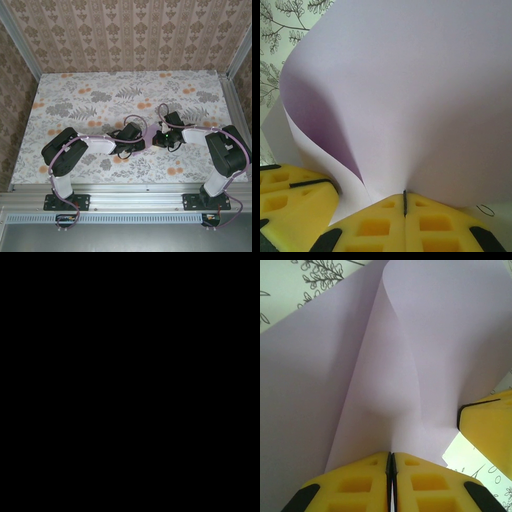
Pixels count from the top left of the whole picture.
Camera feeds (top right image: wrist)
In this picture, how far from the camera is the sheet near (453, 89)? Roughly is fine.
About 7 centimeters.
Give me the depth of pixel (282, 192). Roughly is fine.
About 11 centimeters.
Give me the depth of pixel (375, 144). Roughly is fine.
About 10 centimeters.
distance camera pixel (414, 22)
Roughly is fine.
About 7 centimeters.
Assess if pixel (376, 11) is at a larger distance from the camera than pixel (273, 99). Reply YES or NO.
NO.
